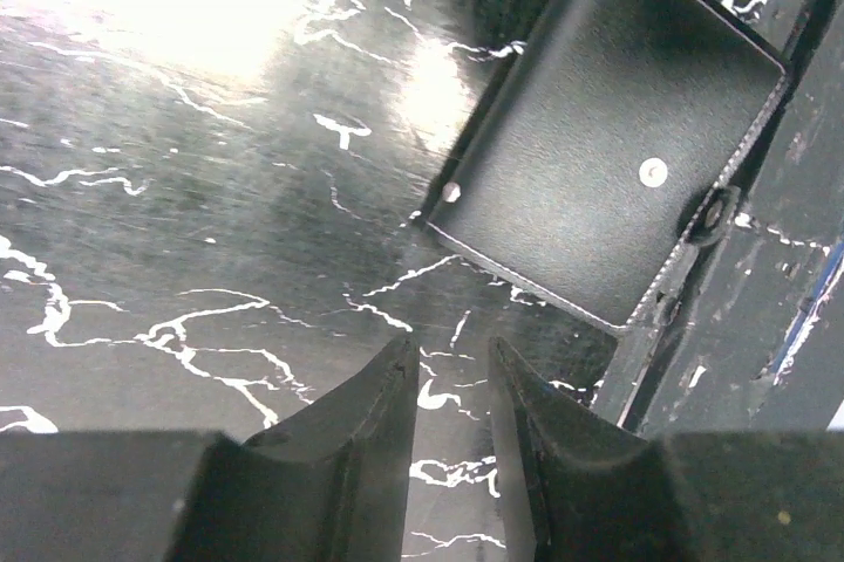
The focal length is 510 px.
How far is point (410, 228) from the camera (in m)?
0.175
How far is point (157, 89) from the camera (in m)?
0.141
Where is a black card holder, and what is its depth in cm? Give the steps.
Location: (633, 105)
Edges: (505, 80), (703, 196)
Size in pixels = sqrt((703 - 505)^2 + (196 - 80)^2) = 229 px
Actual size ≈ 7.5 cm
Distance = focal length * actual size / size in pixels = 510 * 7.5 / 229 = 16.7 cm
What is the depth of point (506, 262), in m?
0.164
